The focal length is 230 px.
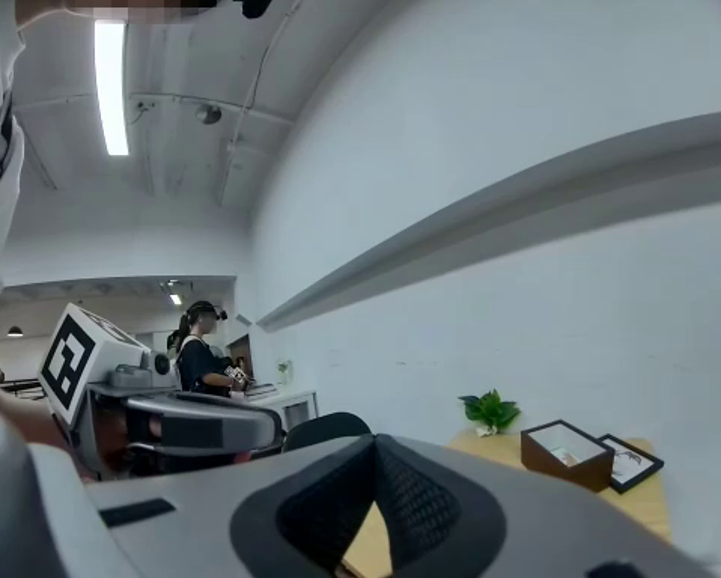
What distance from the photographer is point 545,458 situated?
1.020 ft

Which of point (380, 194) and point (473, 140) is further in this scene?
point (380, 194)

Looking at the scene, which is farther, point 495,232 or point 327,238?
point 327,238

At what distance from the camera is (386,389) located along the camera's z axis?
3.576ft

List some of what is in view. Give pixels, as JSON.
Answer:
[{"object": "person", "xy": [202, 349]}]

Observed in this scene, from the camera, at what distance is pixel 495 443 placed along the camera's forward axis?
54.7cm

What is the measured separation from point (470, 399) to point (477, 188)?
69.9 centimetres

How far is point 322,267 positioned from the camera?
1318 millimetres

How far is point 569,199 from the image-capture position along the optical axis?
50.6 cm

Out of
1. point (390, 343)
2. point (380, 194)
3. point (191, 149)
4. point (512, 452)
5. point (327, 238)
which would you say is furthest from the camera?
point (191, 149)

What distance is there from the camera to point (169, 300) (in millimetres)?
4301

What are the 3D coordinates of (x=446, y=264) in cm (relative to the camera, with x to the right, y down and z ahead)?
(33.1, -10.2, 85.3)

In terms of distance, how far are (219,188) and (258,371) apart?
2.738 meters

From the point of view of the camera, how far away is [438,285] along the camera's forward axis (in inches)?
34.51

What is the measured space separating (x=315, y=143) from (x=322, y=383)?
1795mm

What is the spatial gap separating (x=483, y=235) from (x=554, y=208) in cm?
24.7

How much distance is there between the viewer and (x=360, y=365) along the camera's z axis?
4.180 ft

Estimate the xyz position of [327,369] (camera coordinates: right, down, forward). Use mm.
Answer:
(-249, 587, 1594)
